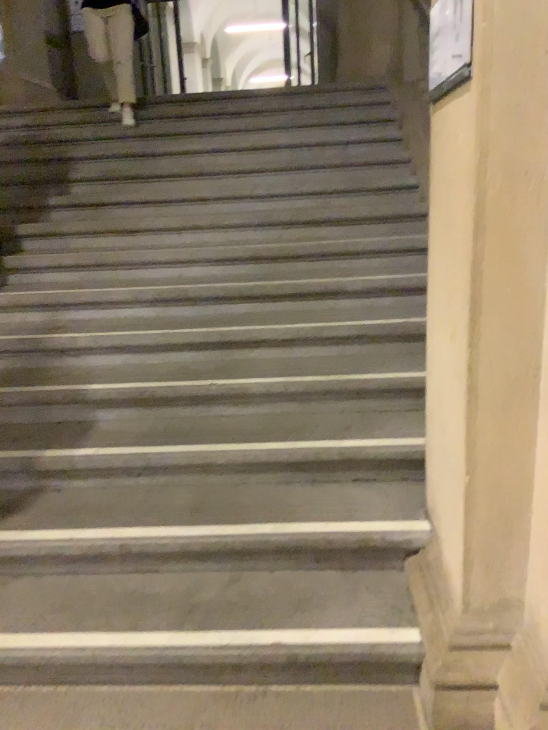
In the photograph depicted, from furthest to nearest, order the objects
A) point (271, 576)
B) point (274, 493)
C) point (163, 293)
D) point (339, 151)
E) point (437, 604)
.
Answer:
point (339, 151) > point (163, 293) > point (274, 493) > point (271, 576) > point (437, 604)

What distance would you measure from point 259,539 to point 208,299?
1.40 metres

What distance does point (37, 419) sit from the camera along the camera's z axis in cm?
253

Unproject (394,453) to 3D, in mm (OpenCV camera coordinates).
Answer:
(442, 352, 2203)

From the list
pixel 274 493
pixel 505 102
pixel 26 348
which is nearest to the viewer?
pixel 505 102

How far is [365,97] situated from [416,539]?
3929 mm

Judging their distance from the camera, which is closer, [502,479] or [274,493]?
[502,479]

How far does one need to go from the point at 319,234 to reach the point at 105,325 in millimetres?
1335

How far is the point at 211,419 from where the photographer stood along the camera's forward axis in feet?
8.05

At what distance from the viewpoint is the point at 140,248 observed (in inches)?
136

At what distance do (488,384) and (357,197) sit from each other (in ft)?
8.61

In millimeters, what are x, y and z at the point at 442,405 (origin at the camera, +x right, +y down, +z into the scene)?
(455, 129, 1618)

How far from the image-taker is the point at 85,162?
176 inches

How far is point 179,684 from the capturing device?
178 cm

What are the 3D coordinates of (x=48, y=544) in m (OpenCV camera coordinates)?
(-0.77, 0.65, 2.08)

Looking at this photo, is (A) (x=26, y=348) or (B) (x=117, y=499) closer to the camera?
(B) (x=117, y=499)

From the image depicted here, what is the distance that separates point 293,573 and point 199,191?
272 cm

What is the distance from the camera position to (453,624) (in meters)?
1.57

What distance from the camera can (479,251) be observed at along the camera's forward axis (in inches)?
55.2

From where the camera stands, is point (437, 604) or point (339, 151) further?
point (339, 151)

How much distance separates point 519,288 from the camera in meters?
1.26

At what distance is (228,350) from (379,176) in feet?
6.28

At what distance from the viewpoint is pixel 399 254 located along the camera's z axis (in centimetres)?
327
